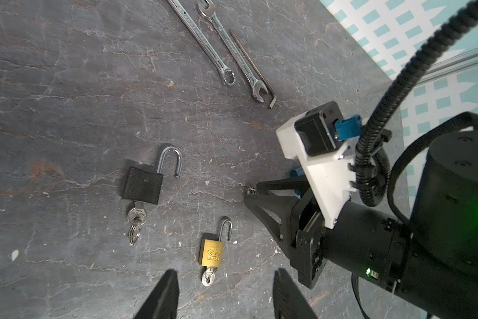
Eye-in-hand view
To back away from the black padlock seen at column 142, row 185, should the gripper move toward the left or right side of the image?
right
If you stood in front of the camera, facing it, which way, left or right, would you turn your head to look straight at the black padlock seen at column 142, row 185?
right
